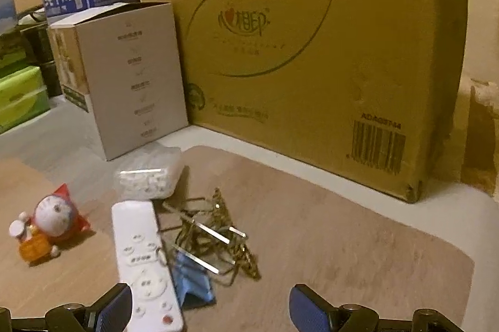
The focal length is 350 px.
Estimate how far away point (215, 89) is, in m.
0.42
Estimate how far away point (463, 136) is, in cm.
39.4
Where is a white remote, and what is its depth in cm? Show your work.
Pixel: (141, 257)
Opposite edges: (119, 273), (166, 265)
Size in pixels = √((166 − 119)² + (273 − 265)²) = 48 px
True size ≈ 3.7 cm
Depth = focal length × true size / size in pixels = 350 × 3.7 / 48 = 27.0 cm
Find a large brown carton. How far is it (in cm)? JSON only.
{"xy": [323, 26], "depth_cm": 27.2}
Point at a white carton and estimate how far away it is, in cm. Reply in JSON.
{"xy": [118, 65], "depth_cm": 37.7}
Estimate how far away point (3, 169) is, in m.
0.45
